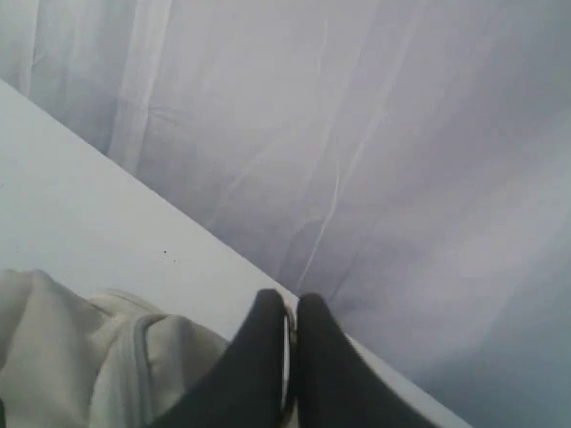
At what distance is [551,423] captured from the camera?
477mm

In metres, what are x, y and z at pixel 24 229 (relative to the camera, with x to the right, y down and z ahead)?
(-0.256, 0.015, 0.475)

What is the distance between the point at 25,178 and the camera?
0.54 meters

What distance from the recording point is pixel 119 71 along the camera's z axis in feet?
2.29

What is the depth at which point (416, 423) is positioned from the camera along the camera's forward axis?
2.66 inches

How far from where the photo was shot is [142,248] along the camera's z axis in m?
0.52

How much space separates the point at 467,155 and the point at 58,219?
0.42 meters

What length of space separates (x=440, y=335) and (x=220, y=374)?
0.48 metres

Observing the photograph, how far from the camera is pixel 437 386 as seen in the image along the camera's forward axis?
0.53m

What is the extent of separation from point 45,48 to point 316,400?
0.85 meters

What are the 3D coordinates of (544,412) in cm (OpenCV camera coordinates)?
(25.4, 19.4, 47.6)

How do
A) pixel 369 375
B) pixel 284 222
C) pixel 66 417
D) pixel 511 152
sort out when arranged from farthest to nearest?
pixel 284 222 > pixel 511 152 > pixel 66 417 > pixel 369 375

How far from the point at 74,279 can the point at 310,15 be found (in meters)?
0.36

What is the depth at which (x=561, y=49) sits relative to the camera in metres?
0.39

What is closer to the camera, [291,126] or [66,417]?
[66,417]

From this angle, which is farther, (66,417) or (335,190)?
(335,190)

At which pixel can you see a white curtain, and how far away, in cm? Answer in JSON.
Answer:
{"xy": [386, 134], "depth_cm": 50.3}

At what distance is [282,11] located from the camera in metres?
0.53
